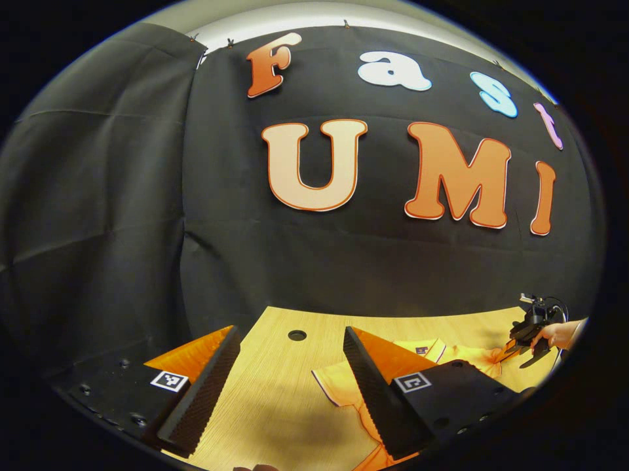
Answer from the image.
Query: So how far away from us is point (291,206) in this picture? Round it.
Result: 25 inches
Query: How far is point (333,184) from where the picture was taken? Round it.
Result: 23 inches
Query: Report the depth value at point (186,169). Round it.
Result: 22 inches
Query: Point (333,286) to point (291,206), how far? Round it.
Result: 13 inches
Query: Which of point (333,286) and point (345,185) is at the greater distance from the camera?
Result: point (333,286)
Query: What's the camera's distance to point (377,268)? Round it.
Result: 24 inches
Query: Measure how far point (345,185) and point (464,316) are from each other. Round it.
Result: 27 inches
